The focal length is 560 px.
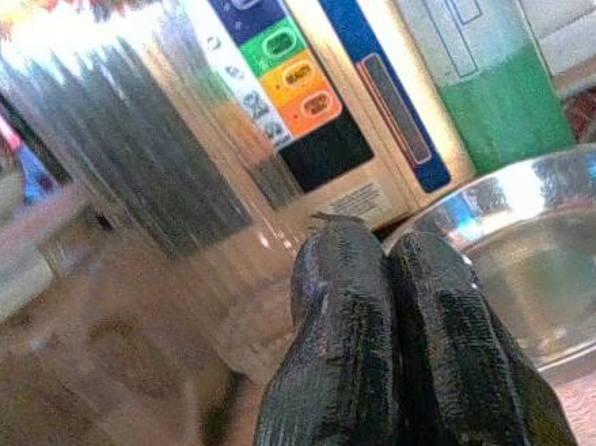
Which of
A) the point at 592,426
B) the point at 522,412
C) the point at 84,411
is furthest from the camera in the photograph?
the point at 84,411

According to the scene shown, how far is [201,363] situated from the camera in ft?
0.930

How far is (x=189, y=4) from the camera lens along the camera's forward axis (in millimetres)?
295

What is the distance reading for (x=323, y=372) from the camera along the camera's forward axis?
0.061 metres

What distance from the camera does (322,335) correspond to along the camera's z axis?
66mm

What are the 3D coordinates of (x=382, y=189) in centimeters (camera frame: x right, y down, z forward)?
(5.1, -2.0, 32.5)

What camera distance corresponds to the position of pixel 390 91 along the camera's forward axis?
303 mm

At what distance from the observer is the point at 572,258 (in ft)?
0.773

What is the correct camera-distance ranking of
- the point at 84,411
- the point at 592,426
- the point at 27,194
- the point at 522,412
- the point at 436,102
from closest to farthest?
the point at 522,412 → the point at 592,426 → the point at 84,411 → the point at 27,194 → the point at 436,102

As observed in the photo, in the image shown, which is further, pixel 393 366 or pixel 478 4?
pixel 478 4

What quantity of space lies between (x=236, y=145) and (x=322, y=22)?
0.264 ft

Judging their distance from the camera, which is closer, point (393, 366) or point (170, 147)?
point (393, 366)

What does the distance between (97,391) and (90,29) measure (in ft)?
0.506

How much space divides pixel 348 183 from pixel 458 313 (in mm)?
261

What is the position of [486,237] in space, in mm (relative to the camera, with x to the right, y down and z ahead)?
(101, 8, 284)

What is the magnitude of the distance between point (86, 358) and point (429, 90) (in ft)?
0.717

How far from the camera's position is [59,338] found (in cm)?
22.9

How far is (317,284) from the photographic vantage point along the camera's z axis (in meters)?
0.079

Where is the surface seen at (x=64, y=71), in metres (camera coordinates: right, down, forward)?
(-0.100, -0.066, 0.247)

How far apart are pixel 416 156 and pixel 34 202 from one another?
19.8cm

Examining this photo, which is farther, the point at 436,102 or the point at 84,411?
the point at 436,102

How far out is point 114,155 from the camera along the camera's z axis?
10.44 inches
